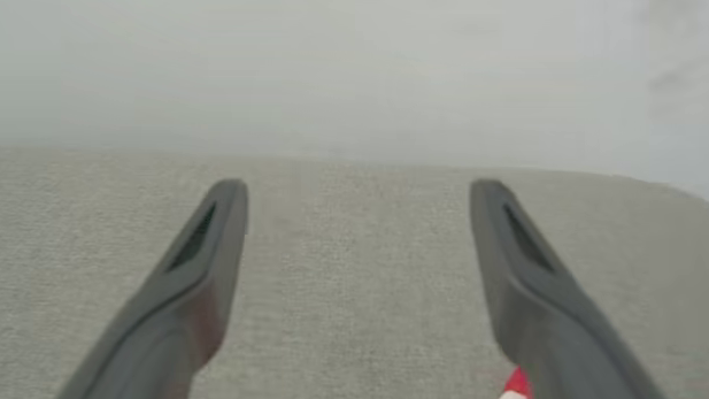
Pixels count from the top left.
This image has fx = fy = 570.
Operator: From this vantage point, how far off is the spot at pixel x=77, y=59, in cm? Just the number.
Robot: 61.0
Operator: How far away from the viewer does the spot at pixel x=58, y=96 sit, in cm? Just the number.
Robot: 63.6
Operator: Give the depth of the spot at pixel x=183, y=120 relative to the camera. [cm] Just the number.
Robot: 64.6
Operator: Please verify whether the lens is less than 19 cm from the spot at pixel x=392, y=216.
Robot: Nope
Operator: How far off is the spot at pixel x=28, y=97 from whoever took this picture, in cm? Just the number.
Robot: 63.8
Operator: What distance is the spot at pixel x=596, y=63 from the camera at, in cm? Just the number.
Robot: 59.2
